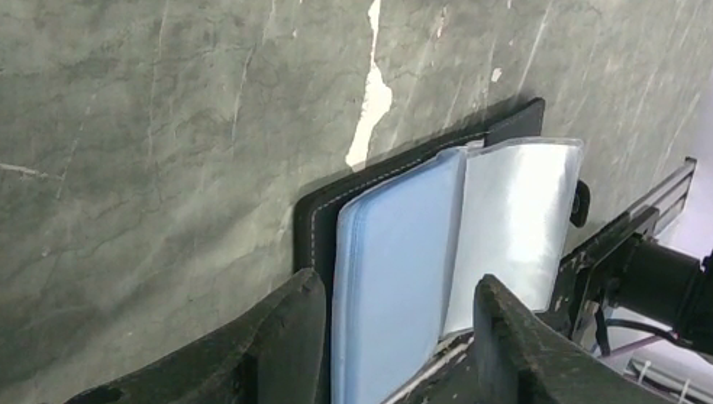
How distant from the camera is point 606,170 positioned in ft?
1.42

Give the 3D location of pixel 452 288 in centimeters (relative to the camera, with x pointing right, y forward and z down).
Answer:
(4.2, 26.7, 3.7)

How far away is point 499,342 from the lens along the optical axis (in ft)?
0.31

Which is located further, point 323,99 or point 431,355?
point 431,355

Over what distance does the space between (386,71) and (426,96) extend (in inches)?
1.08

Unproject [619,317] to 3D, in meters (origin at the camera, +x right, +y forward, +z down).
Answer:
(0.234, 0.533, 0.103)

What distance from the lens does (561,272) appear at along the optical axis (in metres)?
0.42

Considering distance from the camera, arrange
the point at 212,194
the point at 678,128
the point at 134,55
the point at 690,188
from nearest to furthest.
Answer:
the point at 134,55, the point at 212,194, the point at 678,128, the point at 690,188

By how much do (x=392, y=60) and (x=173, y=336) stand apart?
0.343 feet

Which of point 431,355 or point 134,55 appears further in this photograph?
point 431,355

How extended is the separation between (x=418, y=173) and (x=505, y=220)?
0.06m

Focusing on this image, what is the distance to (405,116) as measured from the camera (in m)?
0.21

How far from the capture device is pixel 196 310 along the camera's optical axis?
0.17 meters

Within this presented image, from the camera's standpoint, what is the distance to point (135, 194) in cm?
14.4

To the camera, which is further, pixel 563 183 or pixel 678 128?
pixel 678 128

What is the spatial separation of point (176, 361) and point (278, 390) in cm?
1.6

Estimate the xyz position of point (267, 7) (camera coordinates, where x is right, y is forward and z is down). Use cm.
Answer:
(-2.1, 15.5, -4.7)

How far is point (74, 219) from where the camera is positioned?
0.14 m

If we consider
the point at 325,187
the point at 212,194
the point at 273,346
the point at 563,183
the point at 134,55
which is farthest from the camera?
the point at 563,183

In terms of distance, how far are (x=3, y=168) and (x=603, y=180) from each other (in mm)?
398

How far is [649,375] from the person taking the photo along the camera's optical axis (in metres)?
0.81

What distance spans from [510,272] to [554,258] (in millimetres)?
23

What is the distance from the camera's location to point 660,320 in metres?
0.49
